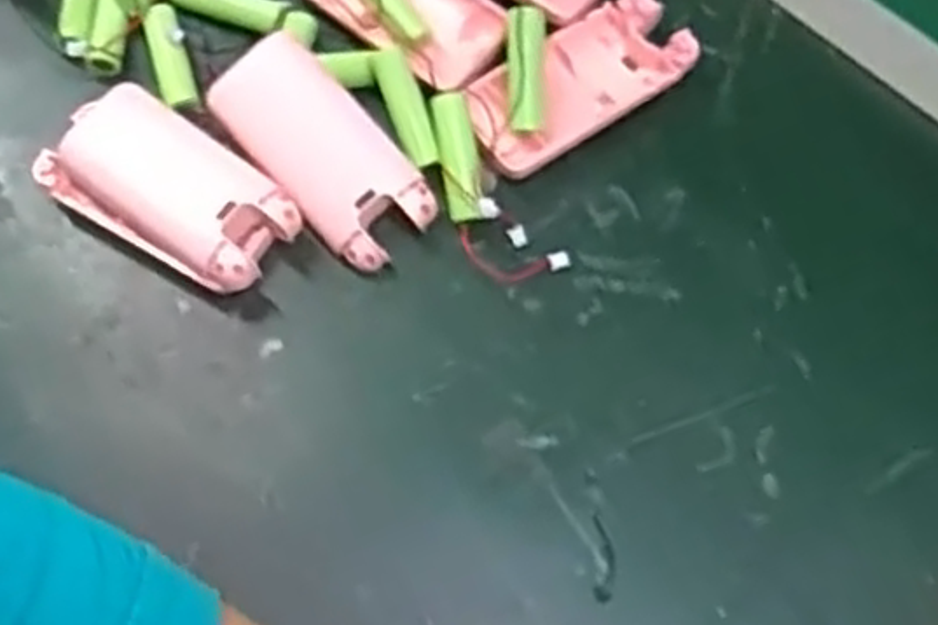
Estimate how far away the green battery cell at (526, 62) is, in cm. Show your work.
Edge pixels: (527, 5), (522, 136)
Actual size: about 5.1 cm
Size in pixels = sqrt((527 - 522)^2 + (136 - 5)^2) = 131 px
Focal length: about 1170 px
Distance from the camera = focal length * actual size / size in pixels = 1170 * 5.1 / 131 = 45.5 cm
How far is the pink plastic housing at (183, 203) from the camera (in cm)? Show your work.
Edge pixels: (59, 139), (260, 279)
Actual size: about 9.5 cm
Size in pixels = sqrt((260 - 59)^2 + (279 - 139)^2) = 245 px
Distance from the camera = focal length * actual size / size in pixels = 1170 * 9.5 / 245 = 45.4 cm
